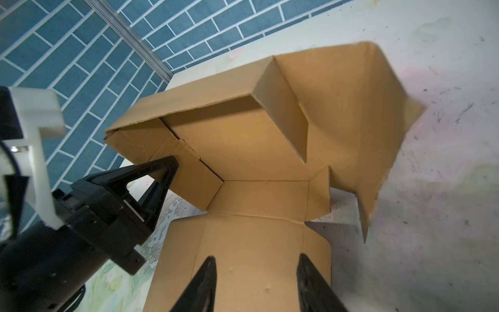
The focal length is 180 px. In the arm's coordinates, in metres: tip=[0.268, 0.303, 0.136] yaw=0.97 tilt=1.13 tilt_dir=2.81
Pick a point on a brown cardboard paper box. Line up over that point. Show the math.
Brown cardboard paper box: pixel (305, 124)
Spot straight below the gripper: (310, 276)
Gap right in the image ≈ 0.041 m, after correcting for the viewing angle (in raw pixels, the point is left of the landing spot)
Gap up in the image ≈ 0.090 m
Image right, in the arm's axes = (cos(yaw), sin(yaw)) = (cos(0.97), sin(0.97)) = (0.565, 0.825)
Image up, in the arm's axes = (-sin(yaw), cos(yaw)) = (-0.825, 0.565)
Move = gap right × image right + gap up × image up = 0.041 × (0.565, 0.825) + 0.090 × (-0.825, 0.565) = (-0.051, 0.085) m
New position = tip + move = (0.268, 0.303) + (-0.051, 0.085) = (0.217, 0.388) m
Length of the move = √((-0.051)² + 0.085²) = 0.099 m
Already lined up (within 0.02 m)? 0.099 ≥ 0.02, so no
